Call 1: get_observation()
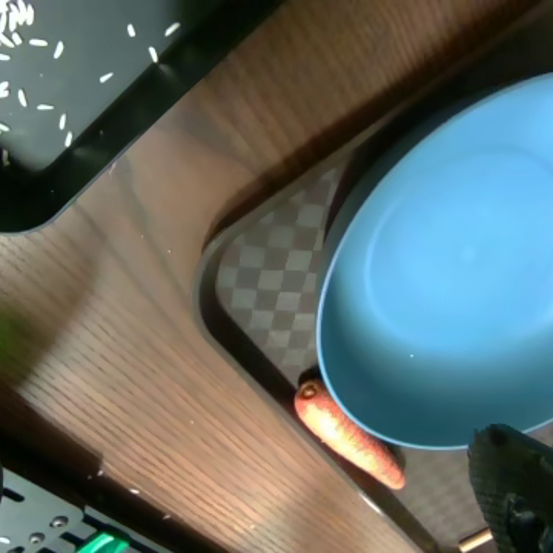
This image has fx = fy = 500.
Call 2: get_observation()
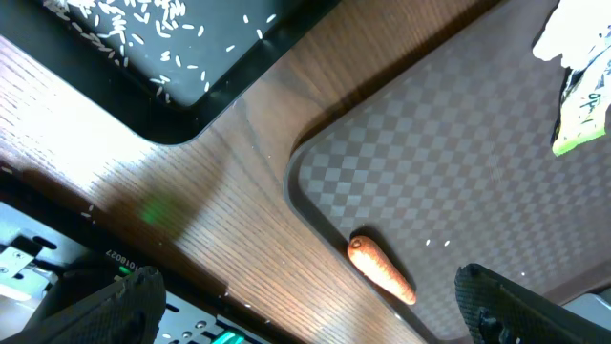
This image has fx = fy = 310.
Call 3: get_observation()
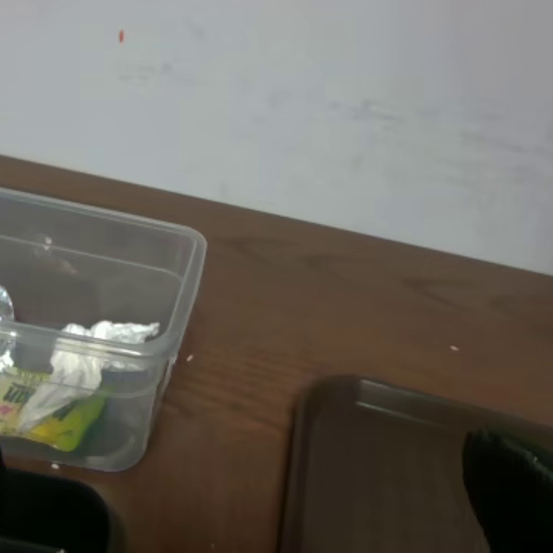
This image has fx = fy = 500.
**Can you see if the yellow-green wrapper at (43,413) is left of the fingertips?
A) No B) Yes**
B)

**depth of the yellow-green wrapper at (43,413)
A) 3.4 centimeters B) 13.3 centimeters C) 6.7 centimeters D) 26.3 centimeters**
D)

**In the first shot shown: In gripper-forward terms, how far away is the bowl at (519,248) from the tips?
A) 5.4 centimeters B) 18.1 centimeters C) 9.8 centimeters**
B)

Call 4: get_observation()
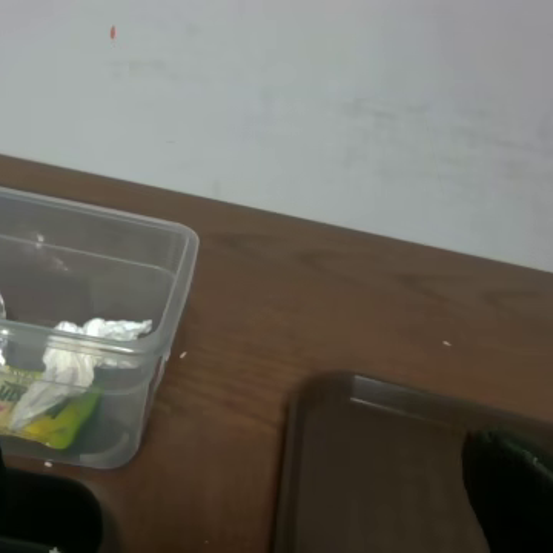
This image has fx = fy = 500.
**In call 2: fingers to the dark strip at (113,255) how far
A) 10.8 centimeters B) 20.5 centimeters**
B)

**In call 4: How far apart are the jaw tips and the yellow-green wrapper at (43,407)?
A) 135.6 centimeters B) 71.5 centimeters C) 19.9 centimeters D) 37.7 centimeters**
C)

